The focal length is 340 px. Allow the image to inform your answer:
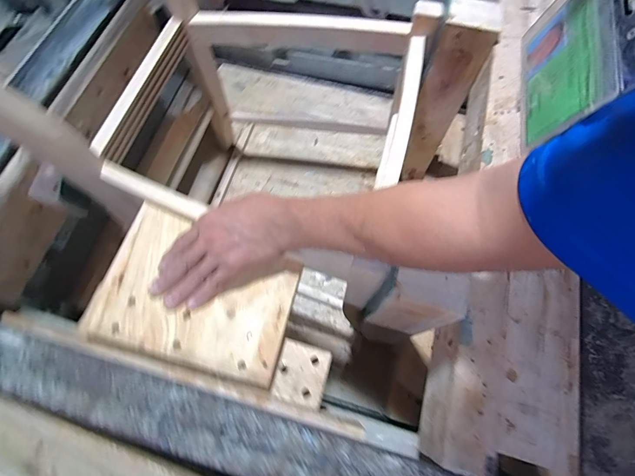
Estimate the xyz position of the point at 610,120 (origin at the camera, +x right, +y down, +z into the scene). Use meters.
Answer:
(0.149, -0.060, 0.173)

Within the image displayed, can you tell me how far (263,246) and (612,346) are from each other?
1.279 ft

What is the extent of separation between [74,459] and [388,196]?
44.3 cm

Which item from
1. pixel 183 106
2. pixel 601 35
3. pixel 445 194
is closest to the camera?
pixel 601 35

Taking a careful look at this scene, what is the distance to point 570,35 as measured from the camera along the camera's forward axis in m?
0.211

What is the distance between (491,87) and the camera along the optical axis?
48.3cm

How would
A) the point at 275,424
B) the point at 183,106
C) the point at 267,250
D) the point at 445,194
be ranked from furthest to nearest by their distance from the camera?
1. the point at 183,106
2. the point at 267,250
3. the point at 275,424
4. the point at 445,194

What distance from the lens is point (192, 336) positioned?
0.403 meters

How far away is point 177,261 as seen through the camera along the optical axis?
41.4cm

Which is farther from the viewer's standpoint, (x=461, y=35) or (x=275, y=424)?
(x=461, y=35)

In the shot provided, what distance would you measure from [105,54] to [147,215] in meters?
0.284

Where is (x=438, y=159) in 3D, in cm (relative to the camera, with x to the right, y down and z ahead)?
(31.8, -20.5, 88.9)

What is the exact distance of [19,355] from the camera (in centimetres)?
36.4

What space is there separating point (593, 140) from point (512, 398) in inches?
10.56

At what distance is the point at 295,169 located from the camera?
3.122 ft

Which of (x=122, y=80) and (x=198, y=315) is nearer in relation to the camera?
(x=198, y=315)

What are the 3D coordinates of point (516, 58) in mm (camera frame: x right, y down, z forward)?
(294, -265, 501)

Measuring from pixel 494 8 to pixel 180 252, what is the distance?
57.1 cm

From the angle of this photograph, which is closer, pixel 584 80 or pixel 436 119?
pixel 584 80

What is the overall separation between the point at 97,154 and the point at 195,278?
0.250 m

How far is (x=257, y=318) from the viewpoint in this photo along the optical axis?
41.1cm

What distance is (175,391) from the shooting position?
13.70 inches

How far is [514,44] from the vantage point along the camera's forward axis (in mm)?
509
